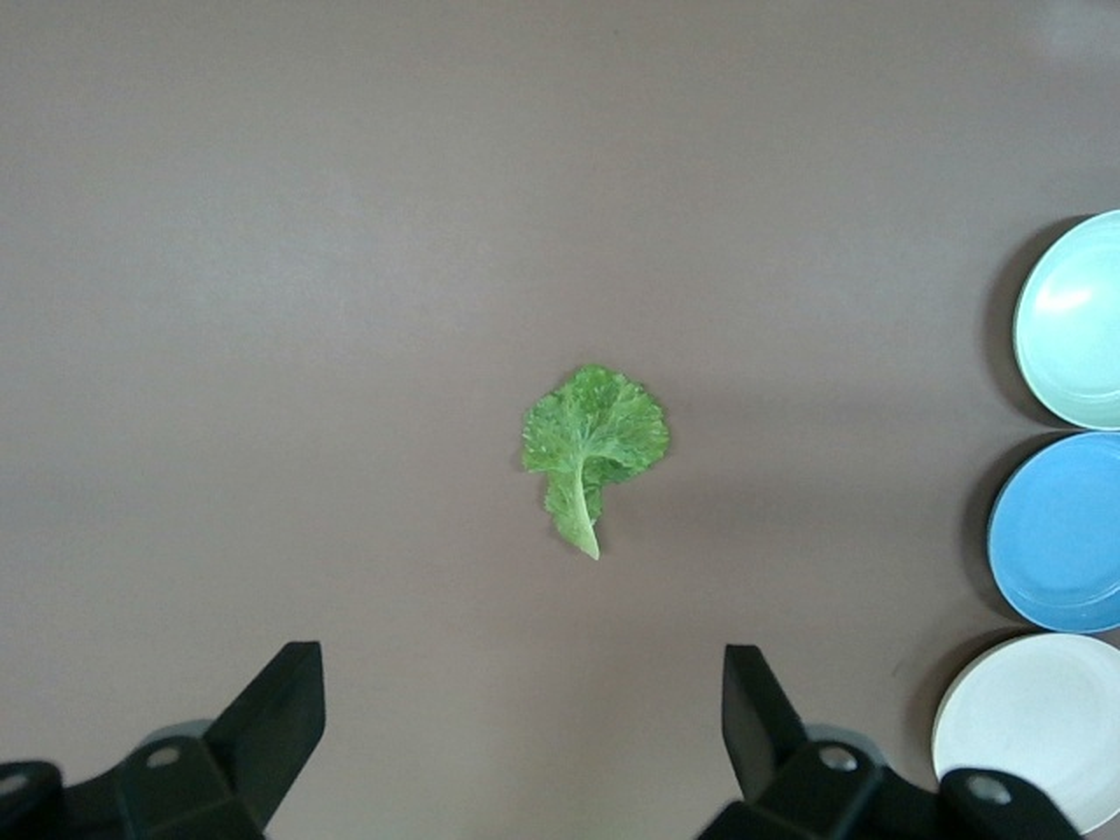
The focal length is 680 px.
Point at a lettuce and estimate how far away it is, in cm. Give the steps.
Pixel: (597, 433)
Endpoints: (546, 509), (629, 379)
Size in the image = √((629 - 546)² + (509 - 379)²) = 154 px
Physical size ≈ 14.2 cm
Distance = focal length · physical size / size in the image = 680 · 14.2 / 154 = 62.7 cm
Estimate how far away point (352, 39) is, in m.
0.57
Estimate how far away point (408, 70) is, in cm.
57.4
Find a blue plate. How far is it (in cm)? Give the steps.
Pixel: (1056, 517)
Endpoints: (1054, 443), (1054, 629)
Size in the image = 629 - 443 = 186 px
Physical size ≈ 18.6 cm
Distance = focal length · physical size / size in the image = 680 · 18.6 / 186 = 68.0 cm
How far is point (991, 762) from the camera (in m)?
0.68
